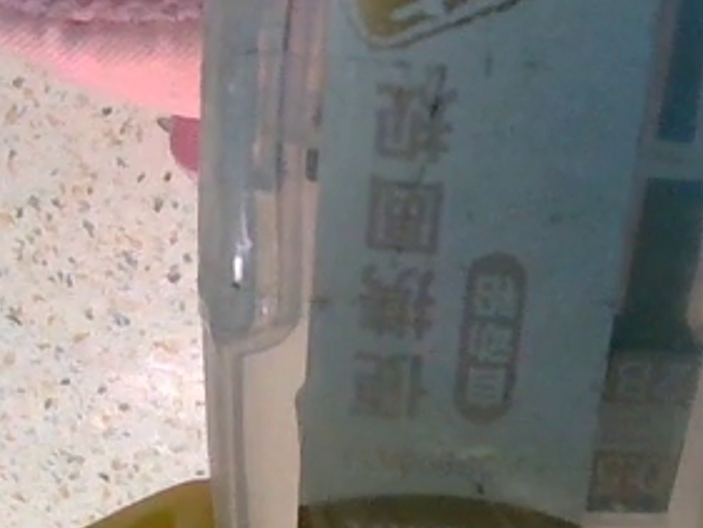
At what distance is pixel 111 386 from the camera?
0.242 metres

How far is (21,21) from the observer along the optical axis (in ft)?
0.490

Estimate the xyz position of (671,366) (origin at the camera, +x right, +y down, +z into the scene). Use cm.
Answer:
(2.5, 0.8, 7.4)

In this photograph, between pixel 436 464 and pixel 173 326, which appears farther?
pixel 173 326

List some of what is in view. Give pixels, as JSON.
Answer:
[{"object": "clear case", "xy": [509, 66]}]

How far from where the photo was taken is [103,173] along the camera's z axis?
0.746 ft

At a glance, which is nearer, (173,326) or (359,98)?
(359,98)

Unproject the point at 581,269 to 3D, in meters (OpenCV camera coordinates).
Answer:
(0.017, 0.000, 0.071)

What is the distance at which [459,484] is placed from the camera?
7.8cm

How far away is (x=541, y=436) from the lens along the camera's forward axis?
76 millimetres

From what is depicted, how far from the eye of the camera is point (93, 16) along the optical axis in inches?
5.66

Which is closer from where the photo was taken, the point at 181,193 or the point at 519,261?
the point at 519,261

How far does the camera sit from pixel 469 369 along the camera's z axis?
75 millimetres

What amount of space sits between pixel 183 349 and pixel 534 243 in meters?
0.170

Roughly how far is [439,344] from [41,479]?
0.672 ft

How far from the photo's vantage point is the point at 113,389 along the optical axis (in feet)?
0.793

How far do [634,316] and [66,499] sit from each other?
211 millimetres
